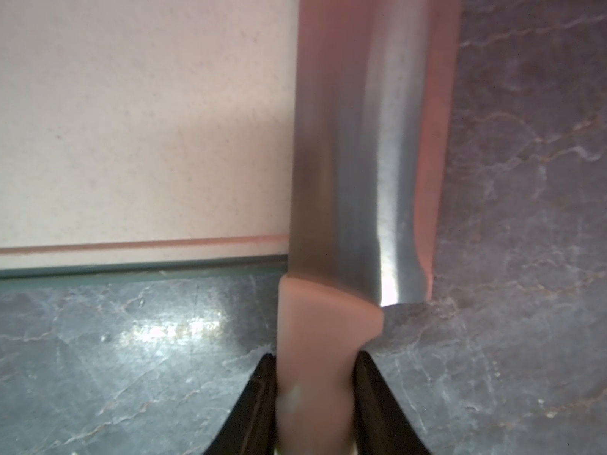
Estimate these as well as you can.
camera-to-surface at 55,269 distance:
9.0 cm
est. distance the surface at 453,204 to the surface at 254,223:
7.5 cm
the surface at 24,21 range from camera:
7.3 cm
